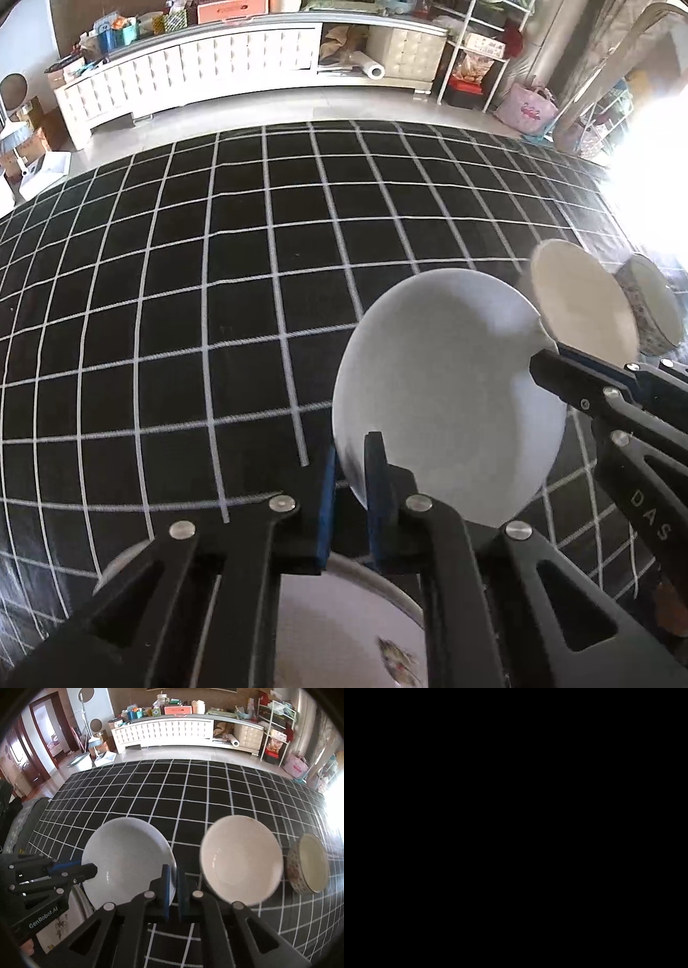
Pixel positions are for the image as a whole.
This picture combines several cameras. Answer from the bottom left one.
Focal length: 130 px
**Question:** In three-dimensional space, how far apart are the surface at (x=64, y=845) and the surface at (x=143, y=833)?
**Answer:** 23.2 centimeters.

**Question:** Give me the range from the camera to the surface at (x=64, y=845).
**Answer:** 22.3 centimeters.

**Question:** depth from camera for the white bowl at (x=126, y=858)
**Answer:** 14.7 centimeters.

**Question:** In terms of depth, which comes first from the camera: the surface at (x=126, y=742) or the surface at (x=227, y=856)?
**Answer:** The surface at (x=227, y=856).

